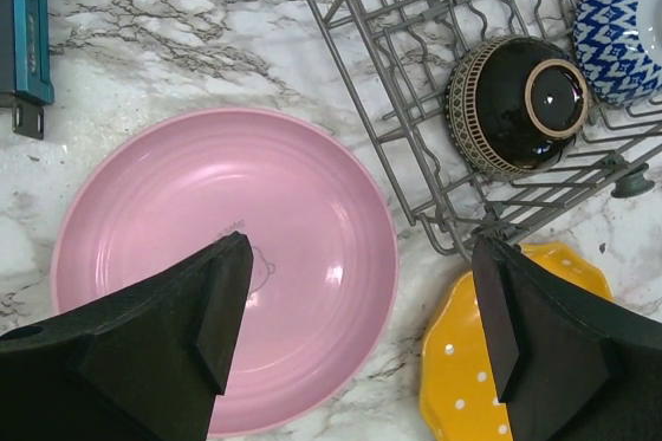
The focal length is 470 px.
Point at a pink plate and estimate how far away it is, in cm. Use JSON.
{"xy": [208, 174], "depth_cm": 29.2}
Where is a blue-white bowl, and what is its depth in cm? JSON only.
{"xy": [640, 26], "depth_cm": 35.8}
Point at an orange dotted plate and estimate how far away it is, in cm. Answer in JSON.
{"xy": [463, 413], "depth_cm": 36.5}
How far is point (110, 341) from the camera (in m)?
0.071
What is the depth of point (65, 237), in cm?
24.8
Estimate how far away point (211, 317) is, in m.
0.112
